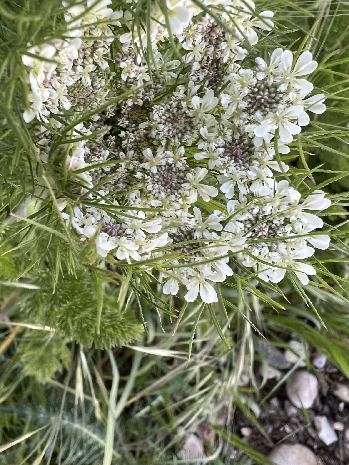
> Can you see whether the pebble seen at (302, 389) or the white flower seen at (293, 265) is farther from the camera?
The pebble.
> How much further away from here is the fern-like foliage seen at (80, 311) than the spot at pixel (263, 247)? Give it in millimetres.
44 mm.
> Where along the depth axis is the spot at pixel (164, 182), counting from the camera? Give it in millimetres.
122 mm.
> Give me the depth of the spot at pixel (241, 173). Give it in millimetres.
119 mm.
> Any idea how far the fern-like foliage seen at (80, 311) is from the pebble seen at (302, 389)? Give it in millimetres.
122 mm.
> Where along the depth axis is the spot at pixel (177, 1), counting from the camera? Give it in millimetres.
106 mm.
